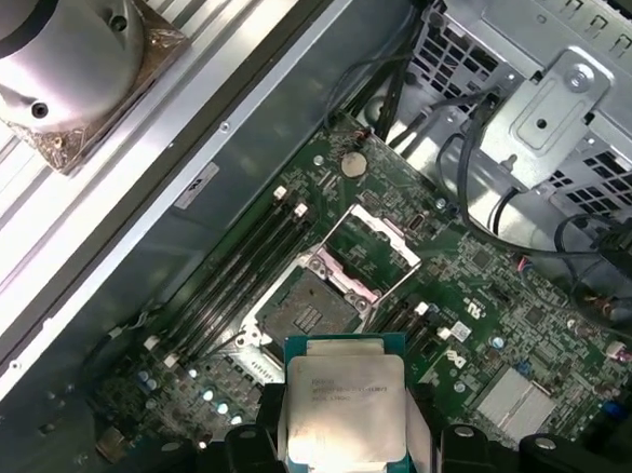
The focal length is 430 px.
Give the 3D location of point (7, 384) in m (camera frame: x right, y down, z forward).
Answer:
(-0.134, 0.065, 0.186)

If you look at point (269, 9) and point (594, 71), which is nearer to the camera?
point (594, 71)

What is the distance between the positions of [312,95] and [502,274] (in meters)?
0.20

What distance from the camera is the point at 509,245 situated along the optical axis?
320 millimetres

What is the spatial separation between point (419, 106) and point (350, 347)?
10.11 inches

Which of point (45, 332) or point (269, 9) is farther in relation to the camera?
point (269, 9)

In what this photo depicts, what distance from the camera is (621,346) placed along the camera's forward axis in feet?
1.02

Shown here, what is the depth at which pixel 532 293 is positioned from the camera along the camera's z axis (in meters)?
0.33

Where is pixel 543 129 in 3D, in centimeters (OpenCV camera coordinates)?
(13.6, -6.4, 25.2)

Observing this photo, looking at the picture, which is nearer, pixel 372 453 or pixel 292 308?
pixel 372 453

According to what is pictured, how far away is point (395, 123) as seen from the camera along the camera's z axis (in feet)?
1.17

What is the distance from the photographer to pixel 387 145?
348 mm

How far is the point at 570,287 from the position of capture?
1.050ft

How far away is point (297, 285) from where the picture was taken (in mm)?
329

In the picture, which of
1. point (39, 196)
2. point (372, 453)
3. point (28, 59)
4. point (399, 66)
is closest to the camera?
point (372, 453)

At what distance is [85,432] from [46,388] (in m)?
0.04

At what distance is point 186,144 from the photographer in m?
0.19

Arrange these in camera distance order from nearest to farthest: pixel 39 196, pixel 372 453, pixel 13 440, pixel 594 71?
pixel 372 453, pixel 13 440, pixel 594 71, pixel 39 196

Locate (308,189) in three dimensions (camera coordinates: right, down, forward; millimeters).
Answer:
(-6, -37, 337)

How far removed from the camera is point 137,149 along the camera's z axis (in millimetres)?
370

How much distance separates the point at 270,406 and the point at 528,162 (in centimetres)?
20.7

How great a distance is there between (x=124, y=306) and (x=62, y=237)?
0.457 ft

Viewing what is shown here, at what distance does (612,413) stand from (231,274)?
30.1 cm
